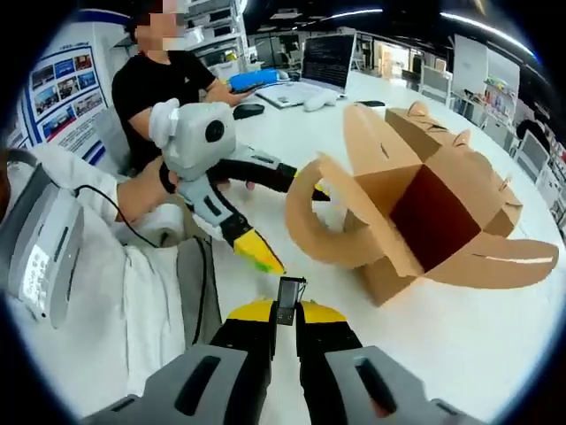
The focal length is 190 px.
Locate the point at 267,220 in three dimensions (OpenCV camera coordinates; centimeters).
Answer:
(-2.4, 0.8, 23.3)

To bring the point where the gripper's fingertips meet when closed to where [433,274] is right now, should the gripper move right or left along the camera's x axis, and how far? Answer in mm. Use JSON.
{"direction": "right", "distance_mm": 85}

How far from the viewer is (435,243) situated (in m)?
0.15

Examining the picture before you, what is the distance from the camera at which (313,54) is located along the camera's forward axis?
0.58 meters

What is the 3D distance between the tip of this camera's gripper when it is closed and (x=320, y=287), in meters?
0.05

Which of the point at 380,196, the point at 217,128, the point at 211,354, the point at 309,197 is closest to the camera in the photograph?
the point at 211,354

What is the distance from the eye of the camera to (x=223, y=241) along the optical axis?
219 millimetres

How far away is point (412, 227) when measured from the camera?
0.18 meters

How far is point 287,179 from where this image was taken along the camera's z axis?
20.7 cm

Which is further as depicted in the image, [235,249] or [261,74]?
[261,74]

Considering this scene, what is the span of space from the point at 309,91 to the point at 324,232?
68.2cm

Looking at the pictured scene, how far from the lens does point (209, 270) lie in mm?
317

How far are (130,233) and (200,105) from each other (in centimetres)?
39.9

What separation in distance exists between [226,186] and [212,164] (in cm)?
4.8

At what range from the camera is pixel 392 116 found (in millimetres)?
260

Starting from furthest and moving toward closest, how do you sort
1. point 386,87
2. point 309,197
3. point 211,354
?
point 386,87 > point 309,197 > point 211,354

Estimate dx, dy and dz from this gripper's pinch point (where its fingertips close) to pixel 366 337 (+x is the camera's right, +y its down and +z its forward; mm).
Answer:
(62, 58, 4)

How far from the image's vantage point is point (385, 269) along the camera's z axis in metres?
0.13

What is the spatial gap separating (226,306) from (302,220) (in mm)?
135

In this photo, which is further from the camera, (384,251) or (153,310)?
(153,310)

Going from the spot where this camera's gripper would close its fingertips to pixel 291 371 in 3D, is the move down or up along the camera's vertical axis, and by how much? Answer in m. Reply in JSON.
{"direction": "down", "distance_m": 0.083}

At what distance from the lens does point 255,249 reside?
15.3 cm

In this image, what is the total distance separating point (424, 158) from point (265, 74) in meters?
0.97

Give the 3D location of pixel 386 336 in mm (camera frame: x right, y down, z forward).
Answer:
(94, 115, 127)

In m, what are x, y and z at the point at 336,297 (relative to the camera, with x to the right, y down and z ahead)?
(0.048, 0.080, 0.162)

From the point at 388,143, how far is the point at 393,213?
0.09 metres

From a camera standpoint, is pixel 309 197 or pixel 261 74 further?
pixel 261 74
